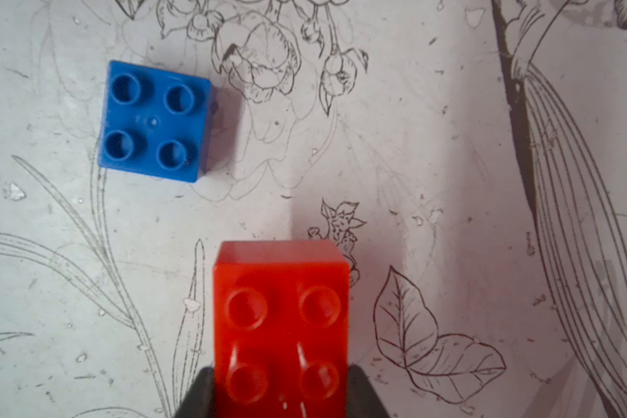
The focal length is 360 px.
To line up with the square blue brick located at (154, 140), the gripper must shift left.
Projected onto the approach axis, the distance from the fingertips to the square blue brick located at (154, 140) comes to 45mm.
